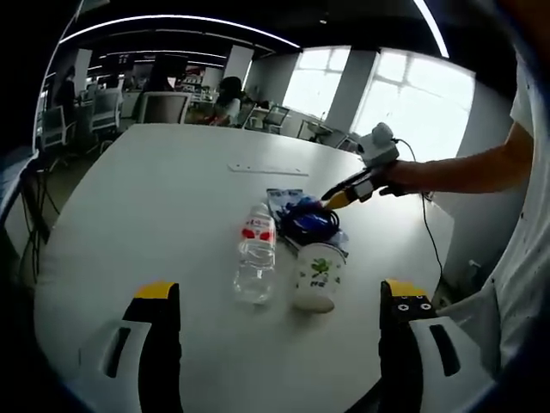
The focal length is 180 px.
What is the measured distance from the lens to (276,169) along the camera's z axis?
0.624 metres

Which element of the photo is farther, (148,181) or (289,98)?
(289,98)

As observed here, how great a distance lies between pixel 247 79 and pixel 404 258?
6.801 m

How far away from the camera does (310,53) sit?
3286mm

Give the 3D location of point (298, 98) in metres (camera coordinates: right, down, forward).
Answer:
(0.439, -2.534, 3.788)

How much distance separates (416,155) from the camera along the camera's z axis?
6.260 feet

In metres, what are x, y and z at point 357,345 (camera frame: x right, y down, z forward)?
(0.108, 0.198, 0.182)

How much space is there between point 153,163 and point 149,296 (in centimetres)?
48.4

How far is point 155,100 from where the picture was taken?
1.016 metres

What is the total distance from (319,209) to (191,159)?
0.404 m

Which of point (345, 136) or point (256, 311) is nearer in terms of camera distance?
point (256, 311)

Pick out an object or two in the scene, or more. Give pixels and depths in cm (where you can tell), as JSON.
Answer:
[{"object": "black cable coil", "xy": [308, 217]}, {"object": "blue tissue packet", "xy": [282, 200], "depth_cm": 42.8}, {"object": "white paper cup", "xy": [319, 275], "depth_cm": 21.3}, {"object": "clear water bottle", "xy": [256, 254]}, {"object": "white table", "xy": [172, 189], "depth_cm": 35.1}]

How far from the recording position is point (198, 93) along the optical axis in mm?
2523

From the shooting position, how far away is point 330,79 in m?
2.971

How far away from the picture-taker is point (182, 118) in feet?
4.222

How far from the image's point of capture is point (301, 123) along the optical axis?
342.4 centimetres

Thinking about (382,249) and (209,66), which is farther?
(209,66)

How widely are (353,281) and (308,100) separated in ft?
13.475
